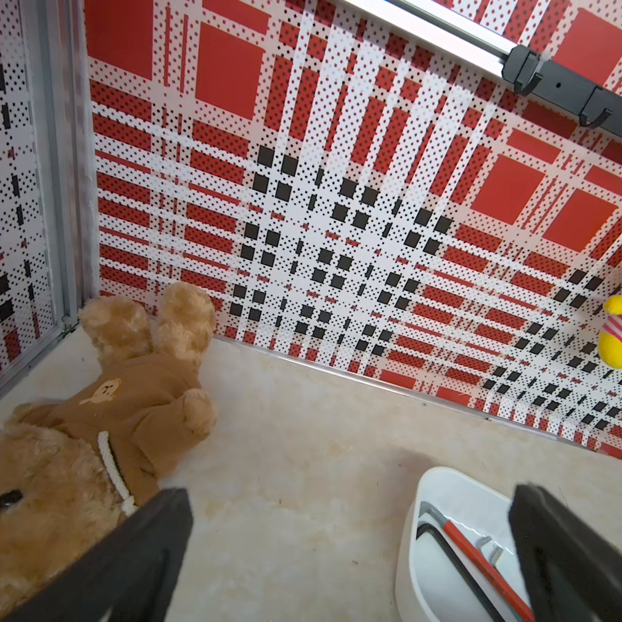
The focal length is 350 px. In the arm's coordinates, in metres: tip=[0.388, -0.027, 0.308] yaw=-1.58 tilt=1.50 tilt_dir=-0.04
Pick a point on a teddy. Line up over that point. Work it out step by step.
Teddy: at (52, 472)
Going straight down, the gripper lands: below the picture
Error right in the picture: about -0.155 m
Error up in the picture: about 0.103 m
Picture right, in the arm's axes = (cos(yaw), sin(yaw)) = (cos(-1.58), sin(-1.58)) = (-0.009, -1.000)
Picture up, in the arm's axes = (-sin(yaw), cos(yaw)) = (1.000, -0.009)
Move = error right * picture right + error up * picture up = -0.155 * (-0.009, -1.000) + 0.103 * (1.000, -0.009) = (0.104, 0.154) m
New position = tip + move = (0.388, -0.027) + (0.104, 0.154) = (0.492, 0.127) m
Distance to move = sqrt(0.104^2 + 0.154^2) = 0.186 m
Already lined up (within 0.02 m)? 0.186 >= 0.02, so no
